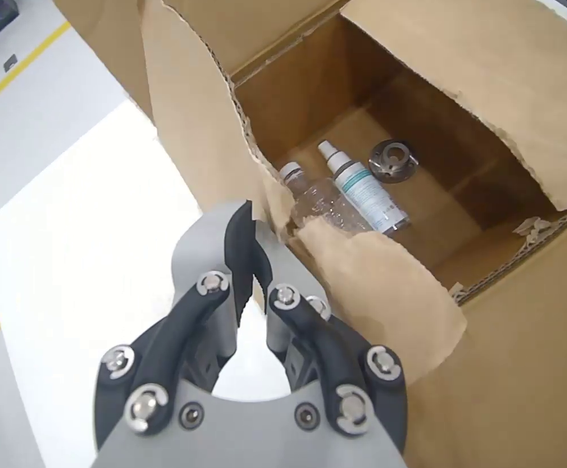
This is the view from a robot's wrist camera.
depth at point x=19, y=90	1387 millimeters.
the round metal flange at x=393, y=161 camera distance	346 millimeters.
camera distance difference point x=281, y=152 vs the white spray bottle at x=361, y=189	50 millimeters.
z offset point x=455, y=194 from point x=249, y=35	117 millimeters.
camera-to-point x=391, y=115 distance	364 millimeters.
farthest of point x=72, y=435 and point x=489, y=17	Point x=72, y=435.
